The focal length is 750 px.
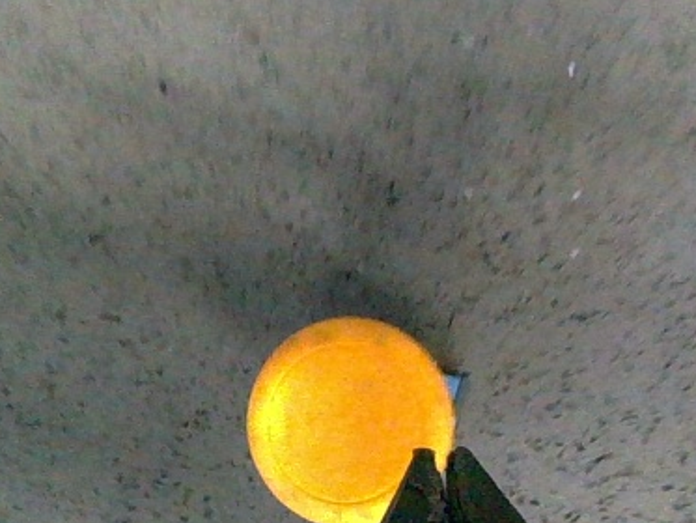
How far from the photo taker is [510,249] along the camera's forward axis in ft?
0.650

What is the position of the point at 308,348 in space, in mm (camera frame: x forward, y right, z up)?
(130, -7, -15)

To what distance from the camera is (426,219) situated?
203 mm

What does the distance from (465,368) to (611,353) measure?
0.038 meters

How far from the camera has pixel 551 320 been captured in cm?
19.4

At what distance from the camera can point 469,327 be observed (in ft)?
0.646

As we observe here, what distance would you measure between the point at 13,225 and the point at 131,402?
6.3 centimetres

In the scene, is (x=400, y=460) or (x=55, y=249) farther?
(x=55, y=249)

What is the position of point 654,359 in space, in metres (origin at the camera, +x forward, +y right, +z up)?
(0.189, 0.080, -0.026)

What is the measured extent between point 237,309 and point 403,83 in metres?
0.078

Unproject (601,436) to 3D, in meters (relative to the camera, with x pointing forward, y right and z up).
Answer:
(0.188, 0.066, -0.045)

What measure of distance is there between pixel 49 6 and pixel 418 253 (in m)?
0.134

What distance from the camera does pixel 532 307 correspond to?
0.642ft

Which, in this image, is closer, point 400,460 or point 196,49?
point 400,460

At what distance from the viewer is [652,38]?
201mm

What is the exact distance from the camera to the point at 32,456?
0.211 meters

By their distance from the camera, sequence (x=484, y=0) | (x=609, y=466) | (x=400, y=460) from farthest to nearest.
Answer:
(x=484, y=0) > (x=609, y=466) > (x=400, y=460)

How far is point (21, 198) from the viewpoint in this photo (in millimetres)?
222

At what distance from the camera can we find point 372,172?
20.7 centimetres

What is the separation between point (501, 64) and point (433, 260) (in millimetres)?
57

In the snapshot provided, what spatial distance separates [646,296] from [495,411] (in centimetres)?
5.0

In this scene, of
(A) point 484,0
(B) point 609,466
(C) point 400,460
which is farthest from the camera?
(A) point 484,0
